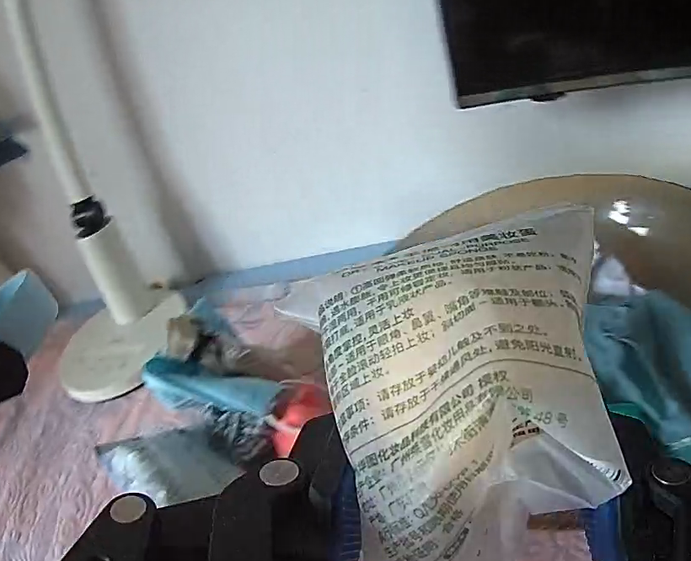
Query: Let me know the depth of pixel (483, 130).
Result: I'd say 437 millimetres.
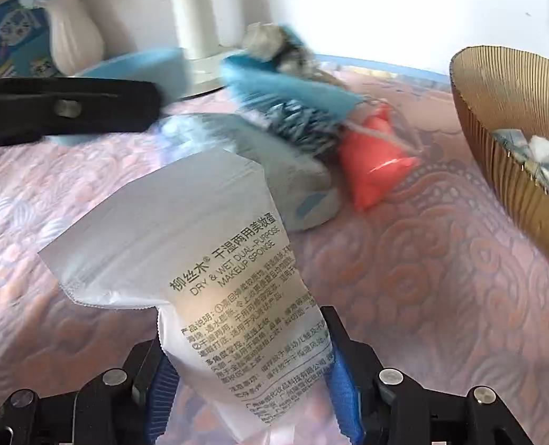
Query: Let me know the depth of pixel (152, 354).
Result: I'd say 83 millimetres.
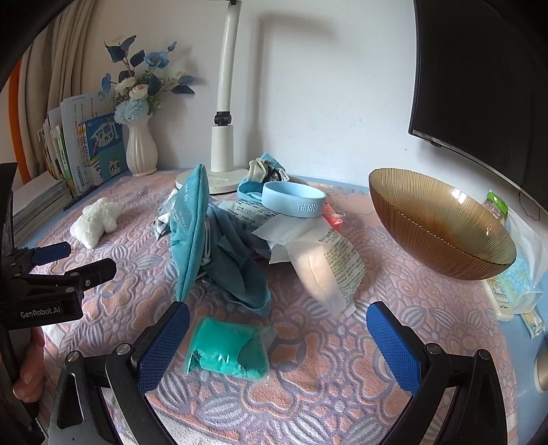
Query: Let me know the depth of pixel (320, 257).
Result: I'd say 158 millimetres.
